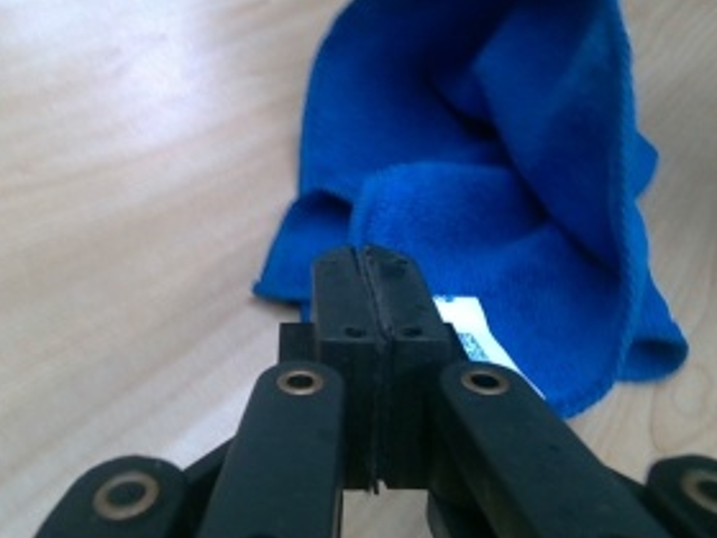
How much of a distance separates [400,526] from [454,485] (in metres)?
0.097

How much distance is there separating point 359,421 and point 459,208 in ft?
0.482

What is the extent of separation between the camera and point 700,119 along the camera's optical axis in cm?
33.2

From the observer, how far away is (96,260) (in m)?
0.187

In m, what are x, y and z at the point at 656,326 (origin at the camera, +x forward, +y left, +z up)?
(0.212, -0.107, -0.021)

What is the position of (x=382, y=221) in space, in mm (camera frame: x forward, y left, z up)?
(202, -8, 17)

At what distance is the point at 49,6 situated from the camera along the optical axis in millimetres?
269

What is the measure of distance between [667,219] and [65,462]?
0.871ft

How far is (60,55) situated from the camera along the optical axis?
0.815ft

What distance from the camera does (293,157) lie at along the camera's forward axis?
0.240 m

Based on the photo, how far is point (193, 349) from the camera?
0.176 metres

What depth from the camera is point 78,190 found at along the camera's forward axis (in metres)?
0.203

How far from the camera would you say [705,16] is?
42.2 centimetres

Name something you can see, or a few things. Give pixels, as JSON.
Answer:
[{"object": "white label", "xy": [472, 326]}, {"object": "blue cloth", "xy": [515, 147]}]

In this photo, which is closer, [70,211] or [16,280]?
[16,280]

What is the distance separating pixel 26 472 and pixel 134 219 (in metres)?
0.095

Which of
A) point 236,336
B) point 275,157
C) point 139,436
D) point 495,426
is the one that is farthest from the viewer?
point 275,157

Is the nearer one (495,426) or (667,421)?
(495,426)
